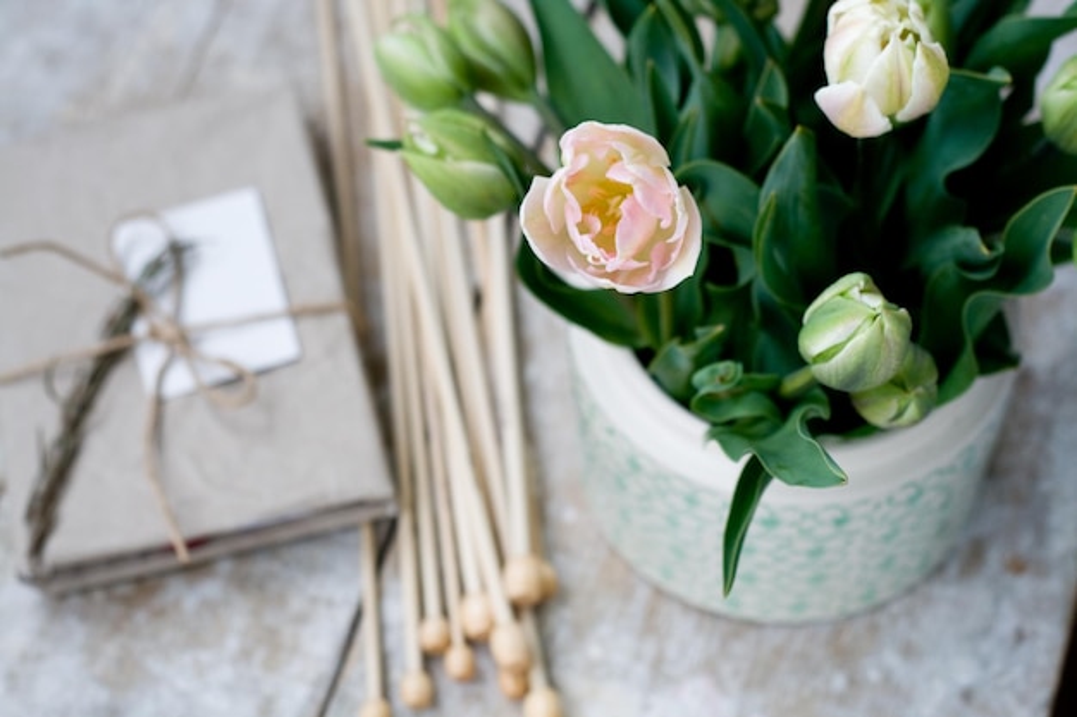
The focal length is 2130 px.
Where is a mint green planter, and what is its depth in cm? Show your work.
Location: (790, 525)
Endpoints: (584, 473), (962, 521)
Span in pixels = √((962 - 584)² + (521 - 473)²) = 381 px
Physical span ≈ 13.7 cm
Distance from the camera = focal length · physical span / span in pixels = 2130 · 13.7 / 381 = 76.6 cm
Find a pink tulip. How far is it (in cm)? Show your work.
Location: (613, 214)
Endpoints: (558, 171), (690, 274)
Span in pixels = √((690 - 558)² + (274 - 171)²) = 167 px
Physical span ≈ 4.6 cm
Distance from the camera = focal length · physical span / span in pixels = 2130 · 4.6 / 167 = 58.7 cm
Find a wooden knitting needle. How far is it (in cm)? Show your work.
Location: (401, 446)
Endpoints: (386, 162), (417, 704)
Span in pixels = √((417 - 386)² + (704 - 162)²) = 543 px
Physical span ≈ 22.1 cm
Distance from the camera = focal length · physical span / span in pixels = 2130 · 22.1 / 543 = 86.7 cm
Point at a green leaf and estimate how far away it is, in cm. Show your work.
Location: (792, 226)
Endpoints: (793, 131), (793, 306)
Span in pixels = 306 - 131 = 175 px
Physical span ≈ 5.6 cm
Distance from the camera = focal length · physical span / span in pixels = 2130 · 5.6 / 175 = 68.2 cm
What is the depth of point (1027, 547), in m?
0.85
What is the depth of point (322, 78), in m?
0.99
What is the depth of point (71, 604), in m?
0.88
